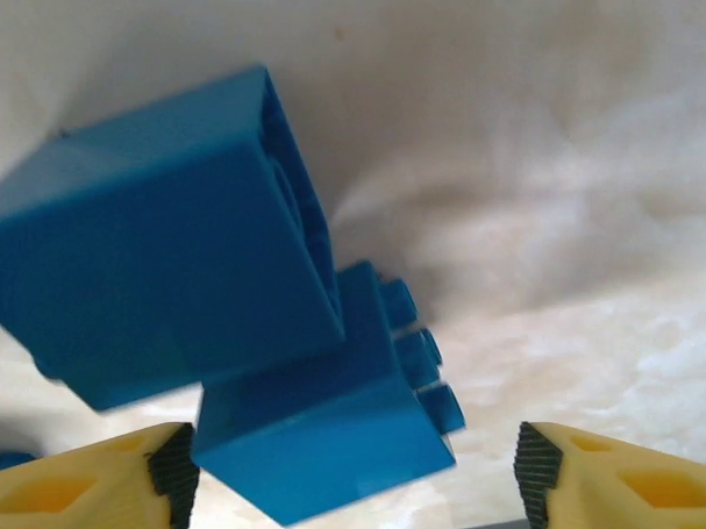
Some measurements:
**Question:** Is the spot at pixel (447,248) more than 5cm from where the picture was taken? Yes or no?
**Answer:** yes

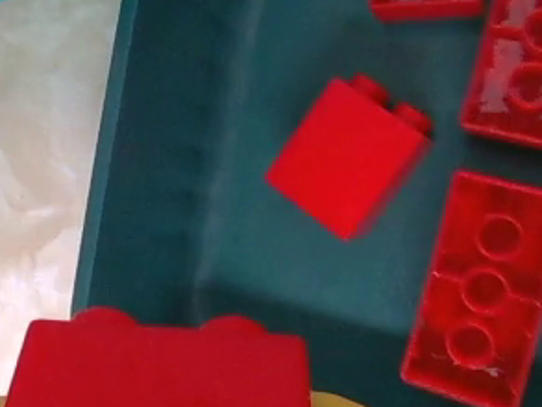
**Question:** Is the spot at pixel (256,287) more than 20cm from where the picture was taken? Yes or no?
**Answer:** yes

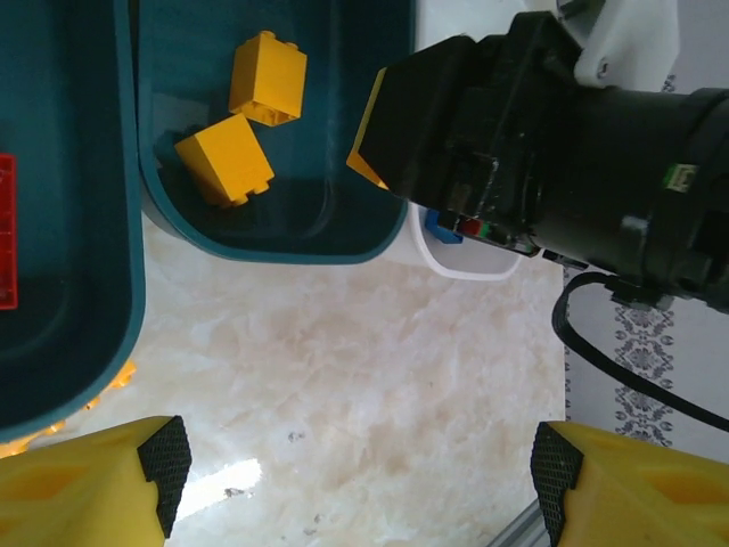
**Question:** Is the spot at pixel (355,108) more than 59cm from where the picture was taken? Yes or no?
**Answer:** no

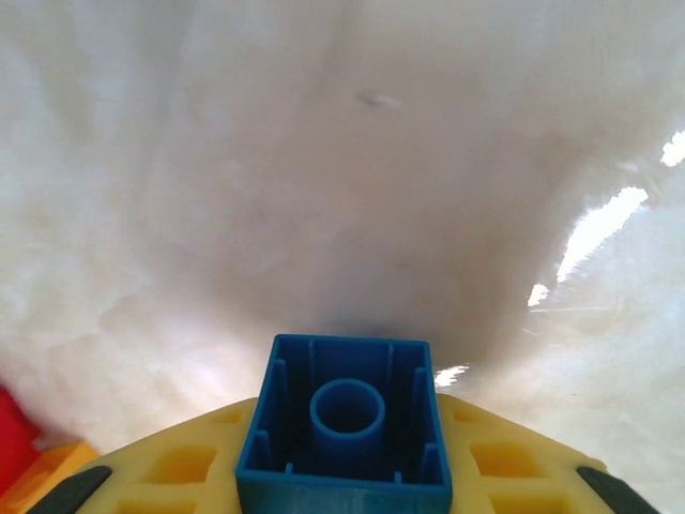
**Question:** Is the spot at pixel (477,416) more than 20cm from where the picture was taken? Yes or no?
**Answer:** no

